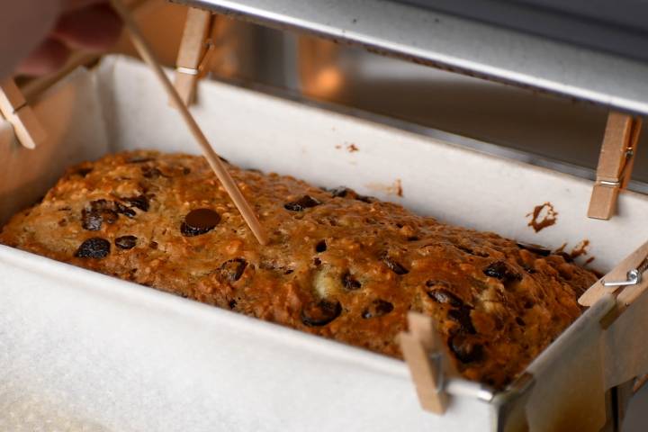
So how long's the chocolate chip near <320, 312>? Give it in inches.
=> 0.8 in
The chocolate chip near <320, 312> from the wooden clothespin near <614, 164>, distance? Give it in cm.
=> 17.7 cm
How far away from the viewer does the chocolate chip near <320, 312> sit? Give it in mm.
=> 721 mm
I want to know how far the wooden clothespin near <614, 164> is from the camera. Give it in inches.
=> 30.2 in
